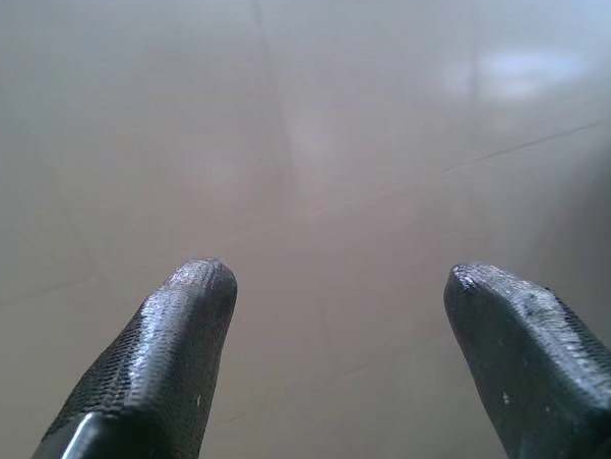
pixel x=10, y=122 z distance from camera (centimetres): 31.7
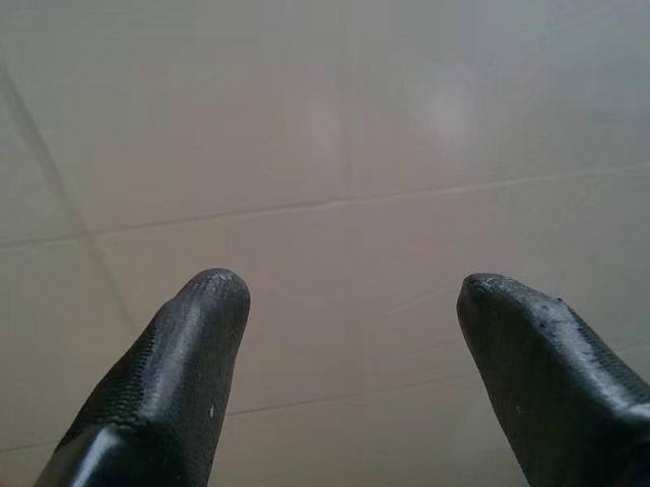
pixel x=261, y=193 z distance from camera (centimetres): 30.4
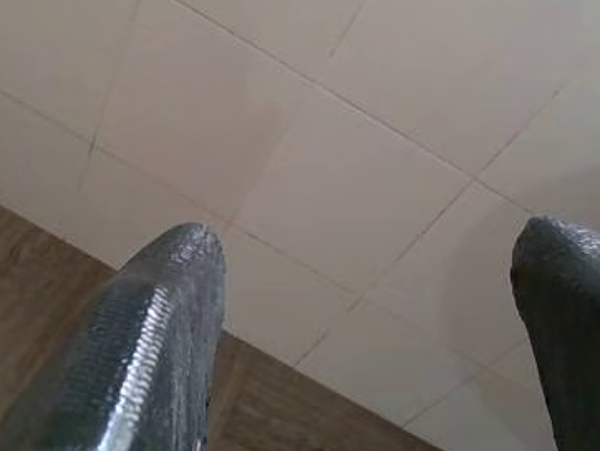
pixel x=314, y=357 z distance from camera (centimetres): 101.9
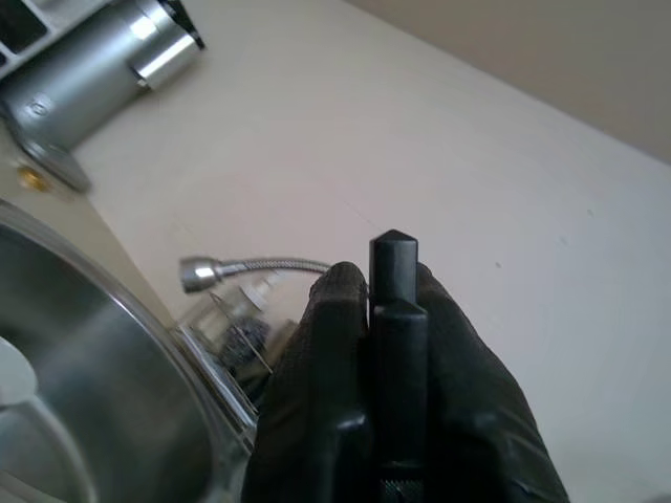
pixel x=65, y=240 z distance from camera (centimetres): 56.0
